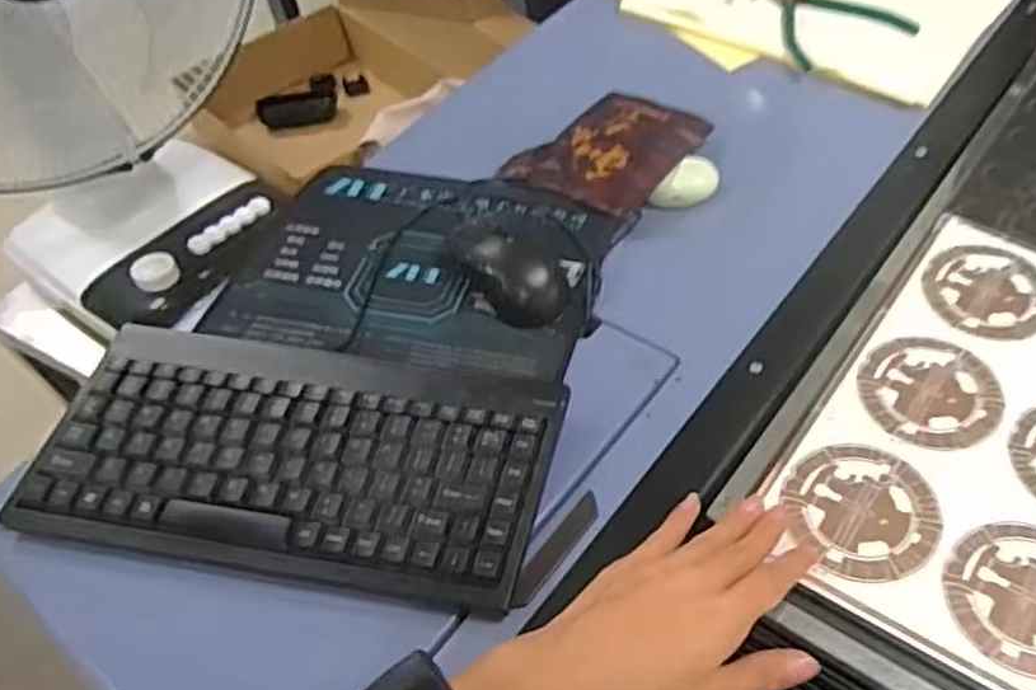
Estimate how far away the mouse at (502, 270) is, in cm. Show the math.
Edge pixels: (448, 241), (564, 310)
Real size ≈ 9.4 cm
Size in pixels = √((564 - 448)² + (310 - 241)²) = 135 px
Focal length ≈ 830 px
Distance = focal length × real size / size in pixels = 830 × 9.4 / 135 = 57.8 cm
